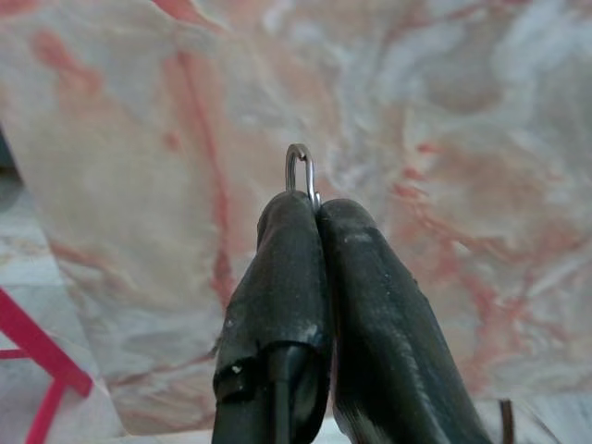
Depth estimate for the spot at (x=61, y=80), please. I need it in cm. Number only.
21.2
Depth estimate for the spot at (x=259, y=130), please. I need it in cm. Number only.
25.0
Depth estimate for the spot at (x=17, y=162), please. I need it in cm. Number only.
23.6
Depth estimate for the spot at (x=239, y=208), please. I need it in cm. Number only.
28.6
